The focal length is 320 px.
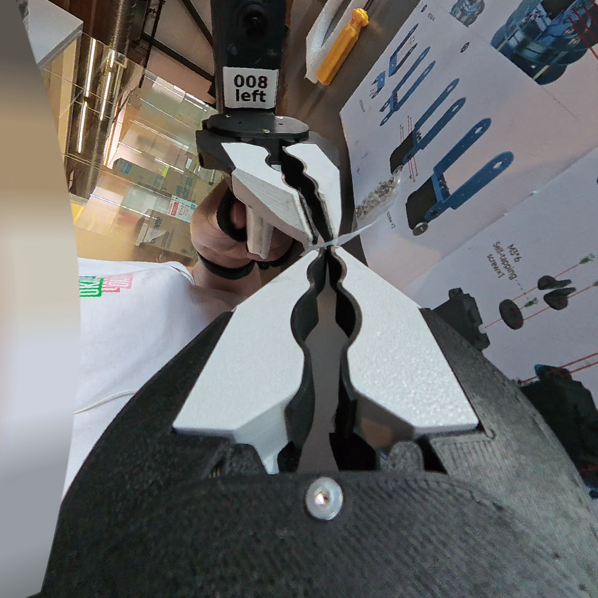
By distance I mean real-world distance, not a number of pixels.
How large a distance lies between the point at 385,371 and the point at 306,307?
0.124 ft

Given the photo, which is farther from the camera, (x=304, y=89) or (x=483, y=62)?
(x=304, y=89)

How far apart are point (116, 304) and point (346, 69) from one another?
0.302 metres

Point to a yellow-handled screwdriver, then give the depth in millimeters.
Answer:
[341,48], 294 millimeters

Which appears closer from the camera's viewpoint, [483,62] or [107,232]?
[483,62]

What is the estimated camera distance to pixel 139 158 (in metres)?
3.359

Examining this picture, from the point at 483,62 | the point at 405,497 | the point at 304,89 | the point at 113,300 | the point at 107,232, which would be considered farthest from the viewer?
the point at 107,232

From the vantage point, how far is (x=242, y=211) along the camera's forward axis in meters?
0.217

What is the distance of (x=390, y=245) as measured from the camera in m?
0.162

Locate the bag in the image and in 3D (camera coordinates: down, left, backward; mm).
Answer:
(376, 201), at (-57, -46, -176)

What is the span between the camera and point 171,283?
0.311 m

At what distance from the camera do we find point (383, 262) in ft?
0.539

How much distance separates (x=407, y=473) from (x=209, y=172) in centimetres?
375.1

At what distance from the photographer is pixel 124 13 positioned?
16.175ft

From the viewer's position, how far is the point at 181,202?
10.419 ft

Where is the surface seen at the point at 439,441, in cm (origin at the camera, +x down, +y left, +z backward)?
(2.7, -2.8, -6.1)

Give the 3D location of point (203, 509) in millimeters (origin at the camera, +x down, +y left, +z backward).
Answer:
(32, 14, -53)

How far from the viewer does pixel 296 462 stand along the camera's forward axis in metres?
0.183

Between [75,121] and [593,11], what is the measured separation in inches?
220.42

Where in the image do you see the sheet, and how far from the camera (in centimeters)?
(565, 151), 9.7 centimeters
